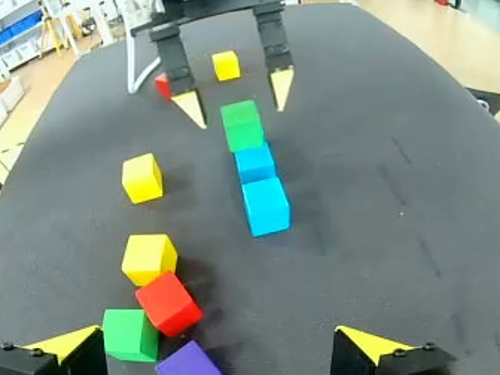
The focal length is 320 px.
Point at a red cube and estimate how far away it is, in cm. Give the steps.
Location: (165, 304)
Endpoints: (149, 318), (188, 292)
Apparent size = √((188 − 149)² + (318 − 292)²) = 47 px
True size ≈ 3.0 cm
Depth = focal length × true size ÷ apparent size = 320 × 3.0 ÷ 47 = 20.4 cm
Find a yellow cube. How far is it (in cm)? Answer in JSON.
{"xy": [148, 259], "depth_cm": 21.5}
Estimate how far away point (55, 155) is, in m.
0.38
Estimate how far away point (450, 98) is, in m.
0.32
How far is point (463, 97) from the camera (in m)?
0.32
